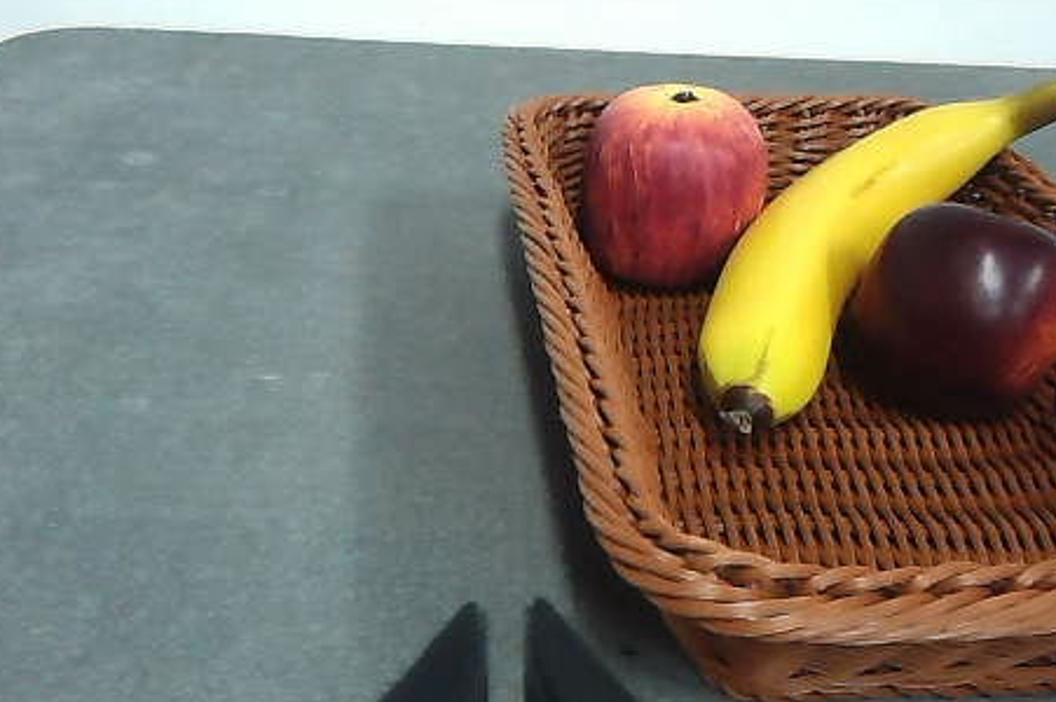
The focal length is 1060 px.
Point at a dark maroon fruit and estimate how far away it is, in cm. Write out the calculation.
Location: (963, 300)
Endpoints: (927, 404), (1002, 217)
Span in pixels = √((1002 − 927)² + (404 − 217)²) = 201 px
True span ≈ 6.1 cm
Depth = focal length × true span ÷ span in pixels = 1060 × 6.1 ÷ 201 = 32.2 cm
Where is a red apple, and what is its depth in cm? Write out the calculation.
Location: (675, 176)
Endpoints: (674, 85), (674, 288)
Span in pixels = 288 − 85 = 203 px
True span ≈ 7.5 cm
Depth = focal length × true span ÷ span in pixels = 1060 × 7.5 ÷ 203 = 39.2 cm
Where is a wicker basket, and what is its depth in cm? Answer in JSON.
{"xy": [841, 600], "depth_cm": 21.2}
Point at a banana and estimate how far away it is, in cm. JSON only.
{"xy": [830, 237], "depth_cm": 36.8}
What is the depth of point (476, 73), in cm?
66.1
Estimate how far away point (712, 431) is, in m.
0.340
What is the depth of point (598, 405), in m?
0.262
